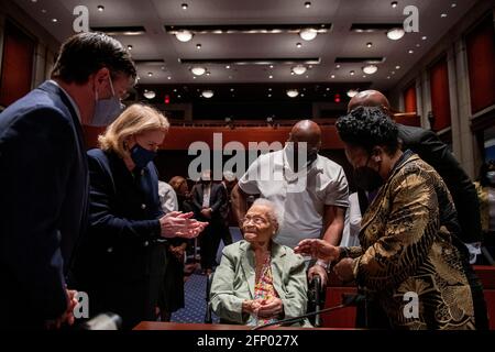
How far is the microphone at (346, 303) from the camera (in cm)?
121.8
